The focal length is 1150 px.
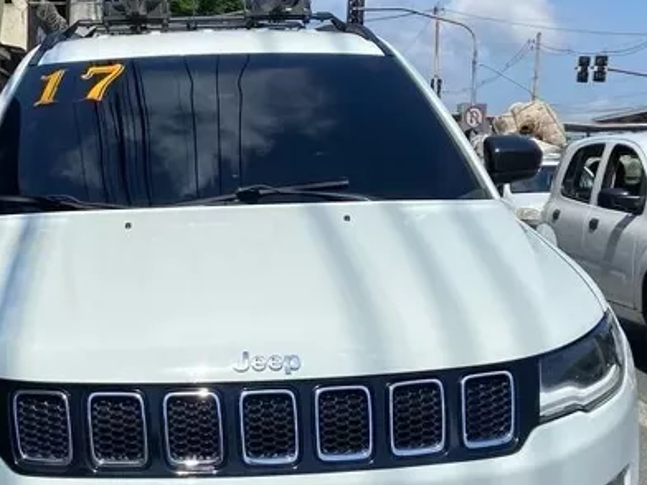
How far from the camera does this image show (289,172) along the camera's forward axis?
3821 millimetres

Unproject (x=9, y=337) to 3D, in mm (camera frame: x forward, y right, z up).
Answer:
(2596, -722, -217)

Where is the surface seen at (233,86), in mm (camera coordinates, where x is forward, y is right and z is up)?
(4182, -327, 563)

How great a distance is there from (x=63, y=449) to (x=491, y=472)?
932 millimetres

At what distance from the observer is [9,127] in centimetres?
398

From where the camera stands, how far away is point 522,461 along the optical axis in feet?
8.43

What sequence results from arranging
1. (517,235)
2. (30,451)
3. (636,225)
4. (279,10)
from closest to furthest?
1. (30,451)
2. (517,235)
3. (279,10)
4. (636,225)

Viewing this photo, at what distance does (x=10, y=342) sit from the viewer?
258 centimetres

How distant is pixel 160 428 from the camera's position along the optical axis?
2.45m

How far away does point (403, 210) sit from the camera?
352cm

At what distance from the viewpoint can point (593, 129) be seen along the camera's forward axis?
32015mm

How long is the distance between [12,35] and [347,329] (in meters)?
19.9

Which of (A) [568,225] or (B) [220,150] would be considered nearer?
(B) [220,150]

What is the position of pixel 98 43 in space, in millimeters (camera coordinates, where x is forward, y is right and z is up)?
(4500, -883, 780)

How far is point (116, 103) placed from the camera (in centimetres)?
406

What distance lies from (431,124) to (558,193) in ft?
18.9

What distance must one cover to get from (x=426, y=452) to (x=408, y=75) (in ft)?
7.20

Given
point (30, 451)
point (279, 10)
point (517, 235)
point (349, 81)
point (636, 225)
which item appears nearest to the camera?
point (30, 451)

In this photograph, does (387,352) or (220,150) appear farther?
(220,150)

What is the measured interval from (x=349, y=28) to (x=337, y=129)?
1.07m

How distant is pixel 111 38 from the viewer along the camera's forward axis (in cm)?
461

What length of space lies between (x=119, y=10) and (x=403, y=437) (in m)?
3.50

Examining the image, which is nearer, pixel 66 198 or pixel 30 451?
pixel 30 451
